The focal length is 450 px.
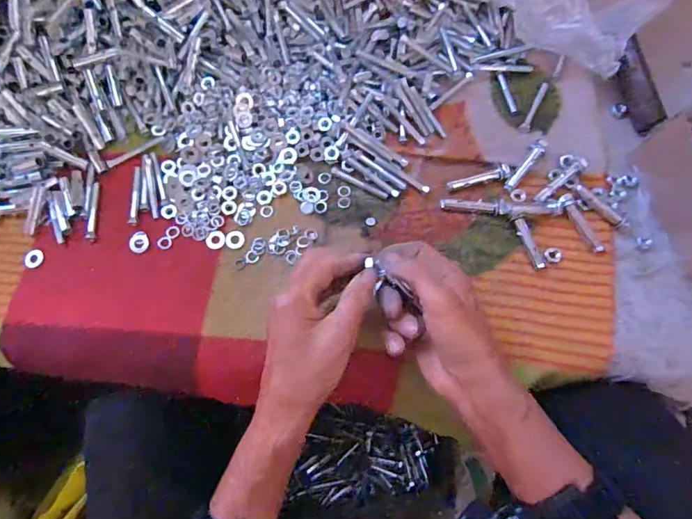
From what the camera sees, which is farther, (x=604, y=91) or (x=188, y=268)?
(x=604, y=91)

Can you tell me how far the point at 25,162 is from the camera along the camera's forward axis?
0.406m

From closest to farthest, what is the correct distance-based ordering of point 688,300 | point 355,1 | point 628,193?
point 688,300
point 628,193
point 355,1

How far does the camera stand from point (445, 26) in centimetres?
44.2

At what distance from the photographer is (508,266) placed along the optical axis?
39.3 cm

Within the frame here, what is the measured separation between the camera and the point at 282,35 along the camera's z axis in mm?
432

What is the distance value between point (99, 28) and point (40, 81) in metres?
0.077

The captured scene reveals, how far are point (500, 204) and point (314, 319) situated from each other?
21.3cm

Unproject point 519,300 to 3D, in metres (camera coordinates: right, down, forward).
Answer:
(0.147, 0.034, 0.384)

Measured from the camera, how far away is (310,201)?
409 mm

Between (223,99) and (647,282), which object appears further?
(223,99)

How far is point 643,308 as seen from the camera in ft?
1.241

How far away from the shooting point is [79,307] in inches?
14.80

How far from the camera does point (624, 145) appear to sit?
0.421m

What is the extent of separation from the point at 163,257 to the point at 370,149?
0.696 ft

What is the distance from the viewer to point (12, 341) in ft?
1.220

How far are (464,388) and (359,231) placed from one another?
0.164 metres

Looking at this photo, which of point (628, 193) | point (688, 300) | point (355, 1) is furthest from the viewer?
point (355, 1)

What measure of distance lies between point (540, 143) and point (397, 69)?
14.8cm

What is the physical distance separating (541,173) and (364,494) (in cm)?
46.0

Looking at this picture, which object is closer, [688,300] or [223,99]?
[688,300]

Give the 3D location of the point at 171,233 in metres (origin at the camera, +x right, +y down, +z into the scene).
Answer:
(-0.159, -0.024, 0.398)

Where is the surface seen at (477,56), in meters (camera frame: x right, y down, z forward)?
(0.130, -0.201, 0.445)
